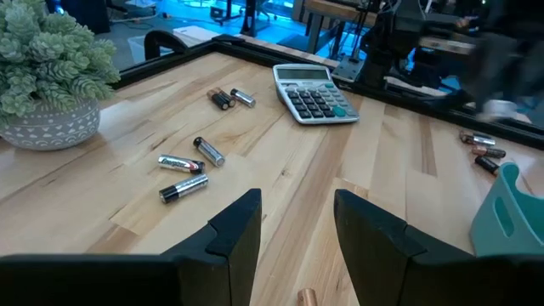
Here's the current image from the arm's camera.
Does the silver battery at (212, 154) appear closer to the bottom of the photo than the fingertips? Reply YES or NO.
NO
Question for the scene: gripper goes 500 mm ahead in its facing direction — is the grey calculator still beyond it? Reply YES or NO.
NO
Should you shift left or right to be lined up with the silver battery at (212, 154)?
left
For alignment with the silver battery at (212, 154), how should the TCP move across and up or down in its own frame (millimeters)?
left 84 mm, down 54 mm
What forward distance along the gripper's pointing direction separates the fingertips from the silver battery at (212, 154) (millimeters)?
212 mm
